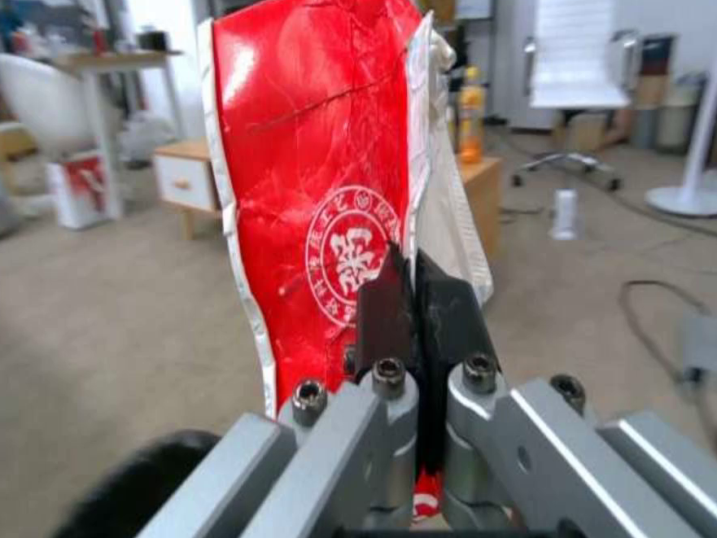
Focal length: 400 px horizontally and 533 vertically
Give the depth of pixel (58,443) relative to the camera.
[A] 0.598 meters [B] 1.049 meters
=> [B]
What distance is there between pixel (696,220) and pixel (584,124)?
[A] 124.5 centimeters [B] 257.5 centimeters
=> [A]
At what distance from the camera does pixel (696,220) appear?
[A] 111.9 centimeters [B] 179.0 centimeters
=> [B]
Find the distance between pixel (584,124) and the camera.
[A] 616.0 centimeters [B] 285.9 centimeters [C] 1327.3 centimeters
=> [B]
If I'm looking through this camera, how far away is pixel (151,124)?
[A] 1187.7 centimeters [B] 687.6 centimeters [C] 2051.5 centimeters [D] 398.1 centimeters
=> [D]
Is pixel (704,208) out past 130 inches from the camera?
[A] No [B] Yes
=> [A]
